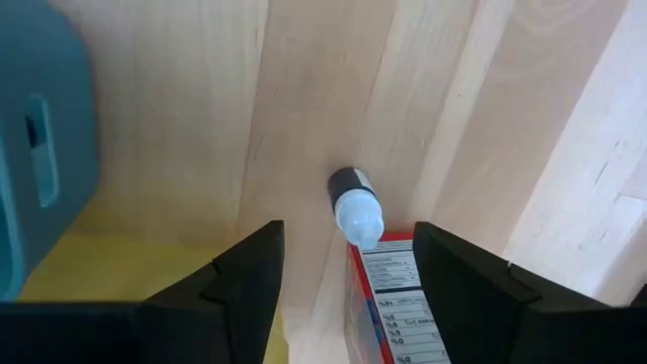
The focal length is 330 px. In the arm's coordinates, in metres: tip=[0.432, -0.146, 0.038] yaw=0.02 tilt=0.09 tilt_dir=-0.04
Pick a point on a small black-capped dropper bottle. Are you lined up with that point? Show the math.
Small black-capped dropper bottle: pixel (355, 206)
Going straight down, the gripper lands at: (349, 224)
Gap right in the image ≈ 0.003 m
Gap up in the image ≈ 0.005 m
Image right, in the arm's axes = (cos(yaw), sin(yaw)) = (cos(0.02), sin(0.02)) = (1.000, 0.020)
Image up, in the arm's axes = (-sin(yaw), cos(yaw)) = (-0.020, 1.000)
Move = gap right × image right + gap up × image up = 0.003 × (1.000, 0.020) + 0.005 × (-0.020, 1.000) = (0.003, 0.005) m
Goal = tip + move = (0.432, -0.146) + (0.003, 0.005) = (0.435, -0.141) m
Length of the move = √(0.003² + 0.005²) = 0.006 m
Lined up (within 0.02 m)? 0.006 < 0.02, so yes
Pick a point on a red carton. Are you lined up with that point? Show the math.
Red carton: pixel (398, 302)
Going straight down, the gripper lands at: (349, 224)
Gap right in the image ≈ 0.017 m
Gap up in the image ≈ -0.026 m
Image right, in the arm's axes = (cos(yaw), sin(yaw)) = (cos(0.02), sin(0.02)) = (1.000, 0.020)
Image up, in the arm's axes = (-sin(yaw), cos(yaw)) = (-0.020, 1.000)
Move = gap right × image right + gap up × image up = 0.017 × (1.000, 0.020) + (-0.026) × (-0.020, 1.000) = (0.018, -0.026) m
Goal = tip + move = (0.432, -0.146) + (0.018, -0.026) = (0.450, -0.172) m
Length of the move = √(0.018² + (-0.026)²) = 0.032 m
Lined up (within 0.02 m)? 0.032 ≥ 0.02, so no
